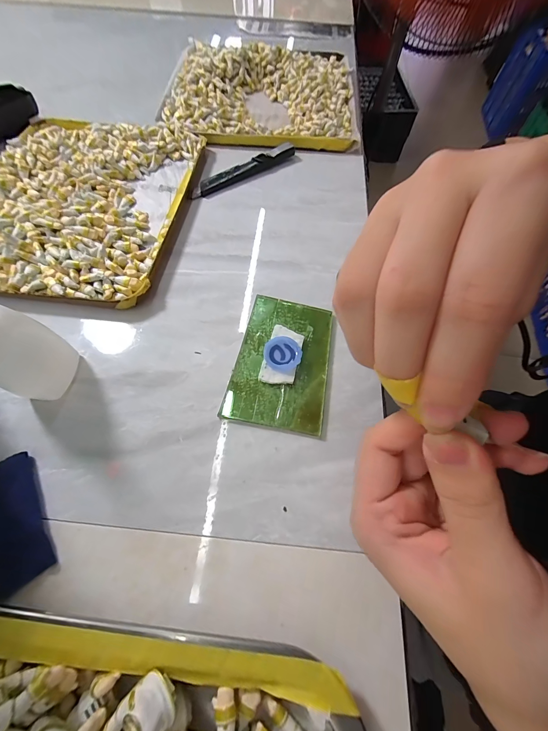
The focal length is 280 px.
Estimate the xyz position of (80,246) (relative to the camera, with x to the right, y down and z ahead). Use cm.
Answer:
(-16.0, -9.8, 23.4)

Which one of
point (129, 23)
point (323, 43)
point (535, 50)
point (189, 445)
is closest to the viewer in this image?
point (189, 445)

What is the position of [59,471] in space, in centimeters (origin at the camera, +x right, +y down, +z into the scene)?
(-13.4, 6.6, 17.7)

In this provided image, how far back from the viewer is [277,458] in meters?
0.18

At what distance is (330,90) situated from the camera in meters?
0.36

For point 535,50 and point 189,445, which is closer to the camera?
point 189,445

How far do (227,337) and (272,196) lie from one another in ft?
0.57

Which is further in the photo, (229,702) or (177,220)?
(177,220)

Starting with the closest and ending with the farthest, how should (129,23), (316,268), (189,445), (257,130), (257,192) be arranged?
(189,445), (316,268), (257,192), (257,130), (129,23)

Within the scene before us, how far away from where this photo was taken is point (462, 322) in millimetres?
78

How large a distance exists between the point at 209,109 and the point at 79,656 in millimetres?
469

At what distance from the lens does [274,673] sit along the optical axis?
125 millimetres

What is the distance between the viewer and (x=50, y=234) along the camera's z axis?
0.24 m

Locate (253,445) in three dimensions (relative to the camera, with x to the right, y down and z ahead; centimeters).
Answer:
(-1.4, 5.3, 18.7)

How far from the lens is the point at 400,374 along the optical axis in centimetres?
9.4

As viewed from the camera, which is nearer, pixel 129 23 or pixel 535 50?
pixel 129 23

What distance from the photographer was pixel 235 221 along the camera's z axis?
0.917ft

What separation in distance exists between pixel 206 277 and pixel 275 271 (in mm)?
61

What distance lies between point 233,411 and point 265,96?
0.44 metres

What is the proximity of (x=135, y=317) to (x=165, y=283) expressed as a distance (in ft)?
0.13

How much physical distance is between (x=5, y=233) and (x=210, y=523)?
281mm

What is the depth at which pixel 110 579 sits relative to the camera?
153 mm

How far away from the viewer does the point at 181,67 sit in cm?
37.8
